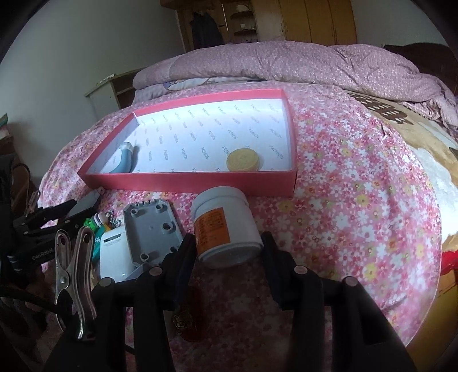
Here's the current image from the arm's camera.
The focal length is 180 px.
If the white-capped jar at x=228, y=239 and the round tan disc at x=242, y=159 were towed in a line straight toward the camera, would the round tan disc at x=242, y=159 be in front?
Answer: no
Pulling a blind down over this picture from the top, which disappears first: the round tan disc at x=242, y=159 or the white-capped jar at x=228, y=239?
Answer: the round tan disc
